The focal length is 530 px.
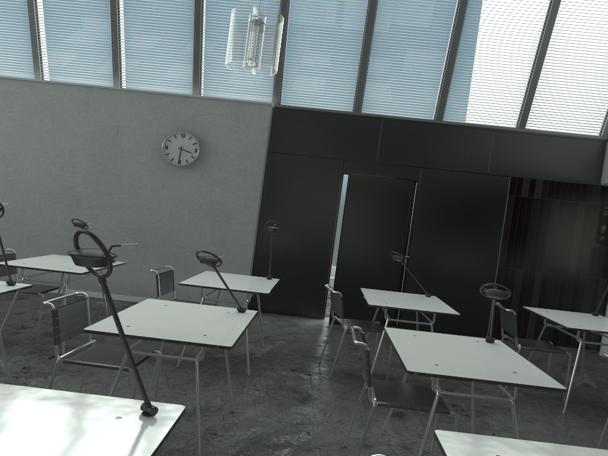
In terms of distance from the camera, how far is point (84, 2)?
6.23 metres

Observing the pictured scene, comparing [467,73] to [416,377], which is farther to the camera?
[467,73]

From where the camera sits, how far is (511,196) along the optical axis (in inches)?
250

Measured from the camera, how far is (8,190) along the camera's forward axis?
250 inches

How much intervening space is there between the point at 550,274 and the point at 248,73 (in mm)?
4539

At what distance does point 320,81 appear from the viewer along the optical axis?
6350mm

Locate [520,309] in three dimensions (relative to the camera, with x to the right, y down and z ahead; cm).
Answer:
(263, 98, 639)

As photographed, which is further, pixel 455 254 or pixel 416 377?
pixel 455 254

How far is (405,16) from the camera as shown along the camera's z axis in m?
6.04

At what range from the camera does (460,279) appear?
642 cm

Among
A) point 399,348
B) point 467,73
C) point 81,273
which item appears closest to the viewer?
point 399,348

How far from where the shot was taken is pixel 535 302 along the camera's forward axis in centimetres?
638

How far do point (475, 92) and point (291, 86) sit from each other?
86.5 inches

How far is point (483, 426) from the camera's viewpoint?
11.6ft

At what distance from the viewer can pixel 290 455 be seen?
9.35 feet

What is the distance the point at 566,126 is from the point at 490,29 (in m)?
1.50

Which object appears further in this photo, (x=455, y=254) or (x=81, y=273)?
(x=455, y=254)

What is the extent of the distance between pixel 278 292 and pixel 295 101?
2.36 m

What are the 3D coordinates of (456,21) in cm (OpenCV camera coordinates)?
(173, -235, 597)

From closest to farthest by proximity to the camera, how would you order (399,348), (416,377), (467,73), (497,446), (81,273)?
(497,446) → (399,348) → (81,273) → (416,377) → (467,73)

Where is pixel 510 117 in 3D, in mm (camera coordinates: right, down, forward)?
(2482, -1325, 6333)

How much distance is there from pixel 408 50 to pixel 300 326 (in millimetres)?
3441

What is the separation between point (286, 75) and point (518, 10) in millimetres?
2722
